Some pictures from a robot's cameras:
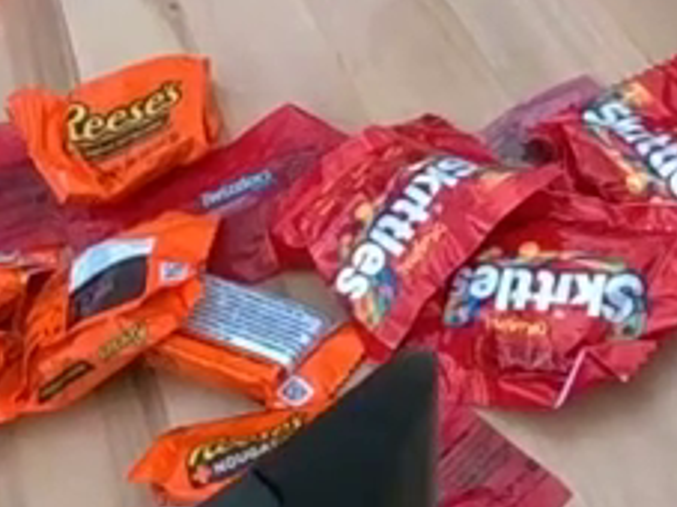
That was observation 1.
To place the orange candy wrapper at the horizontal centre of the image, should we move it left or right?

right

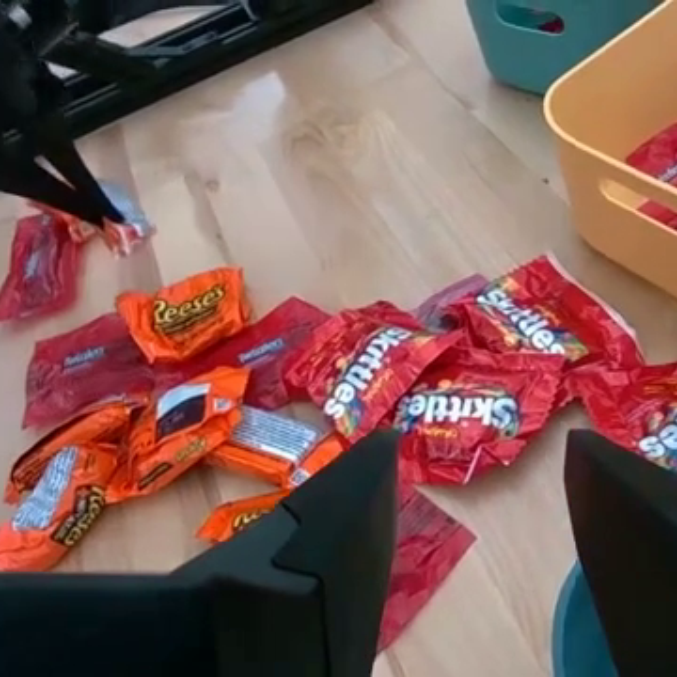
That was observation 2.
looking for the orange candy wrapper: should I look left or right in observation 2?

left

